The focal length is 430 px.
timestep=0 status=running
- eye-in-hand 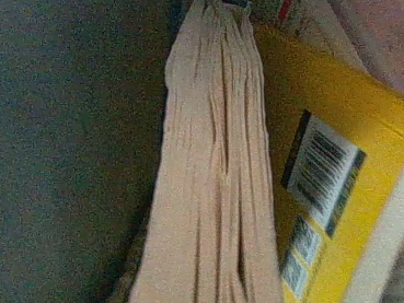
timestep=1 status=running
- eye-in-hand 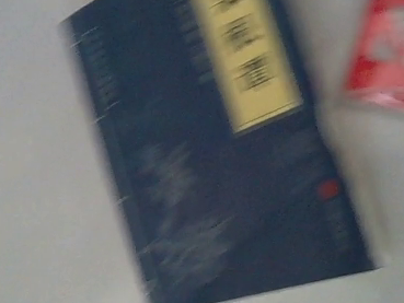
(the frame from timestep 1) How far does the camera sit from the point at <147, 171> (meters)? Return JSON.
{"value_m": 0.239}

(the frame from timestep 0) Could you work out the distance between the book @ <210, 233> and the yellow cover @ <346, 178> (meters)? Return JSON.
{"value_m": 0.099}

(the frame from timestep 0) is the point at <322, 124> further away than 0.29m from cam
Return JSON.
{"value": false}

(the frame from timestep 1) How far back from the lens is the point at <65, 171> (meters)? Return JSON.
{"value_m": 0.273}

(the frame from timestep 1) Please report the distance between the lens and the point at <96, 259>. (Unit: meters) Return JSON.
{"value_m": 0.260}

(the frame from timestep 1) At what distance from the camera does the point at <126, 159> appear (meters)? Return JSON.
{"value_m": 0.245}

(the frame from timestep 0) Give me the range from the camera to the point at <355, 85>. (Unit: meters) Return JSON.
{"value_m": 0.151}

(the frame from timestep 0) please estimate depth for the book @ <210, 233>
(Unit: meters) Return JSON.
{"value_m": 0.067}

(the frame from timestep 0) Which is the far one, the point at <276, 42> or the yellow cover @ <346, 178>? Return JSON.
{"value": "point at <276, 42>"}

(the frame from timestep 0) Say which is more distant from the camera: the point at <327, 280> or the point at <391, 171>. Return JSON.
{"value": "point at <327, 280>"}

